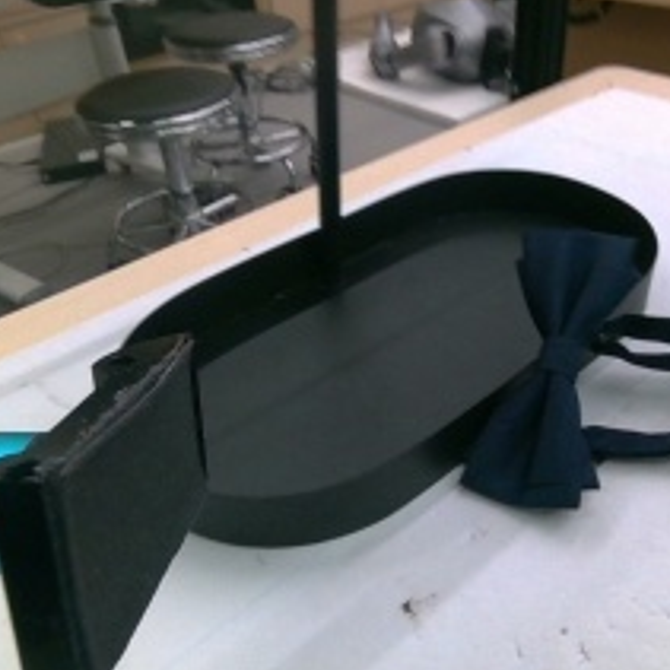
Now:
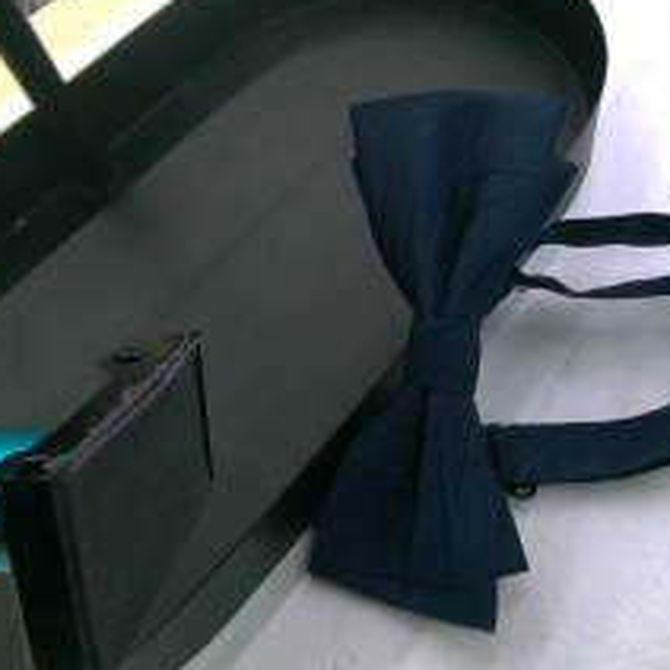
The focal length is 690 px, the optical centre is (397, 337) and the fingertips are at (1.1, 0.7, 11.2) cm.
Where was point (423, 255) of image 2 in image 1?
[556, 303]
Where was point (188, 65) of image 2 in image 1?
[396, 230]
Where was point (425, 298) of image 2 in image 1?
[554, 324]
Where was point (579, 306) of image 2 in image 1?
[636, 377]
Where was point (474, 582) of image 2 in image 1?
[568, 481]
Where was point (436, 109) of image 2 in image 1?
[569, 236]
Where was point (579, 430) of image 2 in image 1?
[633, 434]
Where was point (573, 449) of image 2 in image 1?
[629, 440]
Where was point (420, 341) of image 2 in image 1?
[548, 348]
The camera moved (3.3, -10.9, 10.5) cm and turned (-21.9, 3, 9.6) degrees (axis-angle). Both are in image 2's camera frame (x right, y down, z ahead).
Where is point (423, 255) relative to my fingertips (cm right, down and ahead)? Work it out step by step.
Same point in image 1: (556, 303)
Lens distortion: small
Without the rotation = (556, 303) rotated by (21.9, -3, -9.6) degrees = (501, -4)
Shift in y = -4 - 255 = -259 px
Pixels from centre = -4 - 337 = -341 px
Depth = (focal length * move down - pixels from centre * move ahead) / shift = (690 * (-10.9) - (-341) * 10.5) / (-259) = (-7521 - (-3580.5)) / (-259) = -3940.5 / (-259) = 15.2 cm
Right of the camera = (x - centre x) * depth / focal length = (423 - 397) * 15.2 / 690 = 0.6 cm
Down from the camera = (y - centre y) * depth / focal length = (255 - 337) * 15.2 / 690 = -1.8 cm
Offset = (right, down, depth) - fingertips = (0.6, -1.8, 15.2) - (1.1, 0.7, 11.2) = (-0.5, -2.5, 4.0) cm
Would the fingertips close on that exact spot? no
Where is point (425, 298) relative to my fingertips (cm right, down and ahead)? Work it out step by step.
Same point in image 1: (554, 324)
Lens distortion: small
Without the rotation = (554, 324) rotated by (21.9, -3, -9.6) degrees = (501, 21)
Shift in y = 21 - 298 = -277 px
Pixels from centre = 21 - 337 = -316 px
Depth = (focal length * move down - pixels from centre * move ahead) / shift = (690 * (-10.9) - (-316) * 10.5) / (-277) = (-7521 - (-3318)) / (-277) = -4203 / (-277) = 15.2 cm
Right of the camera = (x - centre x) * depth / focal length = (425 - 397) * 15.2 / 690 = 0.6 cm
Down from the camera = (y - centre y) * depth / focal length = (298 - 337) * 15.2 / 690 = -0.9 cm
Offset = (right, down, depth) - fingertips = (0.6, -0.9, 15.2) - (1.1, 0.7, 11.2) = (-0.5, -1.6, 4.0) cm
Would the fingertips close on that exact spot? no
